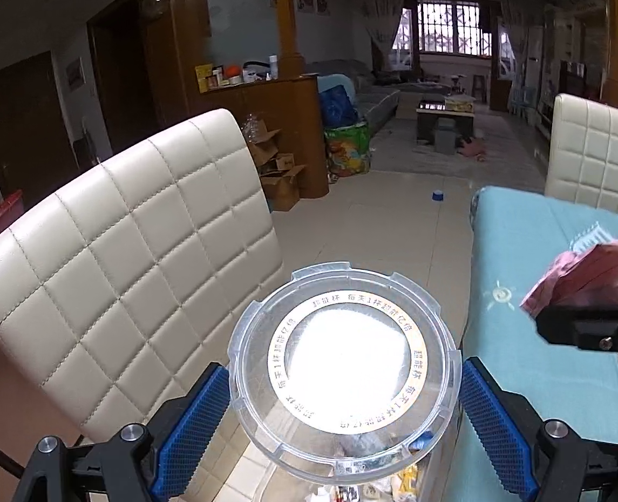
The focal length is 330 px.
Q1. What distance is the worktop seen at x=549, y=393 from the camera at?
A) 22 centimetres B) 47 centimetres C) 32 centimetres D) 15 centimetres
A1. A

Q2. is the camera less than 50 centimetres away from the cream quilted chair seen at x=128, y=253
A) Yes B) No
A2. A

Q3. Let me know the depth of point x=99, y=62.
A) 106 centimetres B) 233 centimetres
A3. B

Q4. Which one is farther, camera-wise: point x=218, y=47 or point x=342, y=28?
A) point x=218, y=47 B) point x=342, y=28
A4. B

Q5. Find the depth of point x=510, y=67.
A) 419 centimetres B) 590 centimetres C) 832 centimetres
A5. A

Q6. Seen from the camera, which is farther off, point x=157, y=321 or point x=526, y=433?
A) point x=526, y=433 B) point x=157, y=321
A6. B

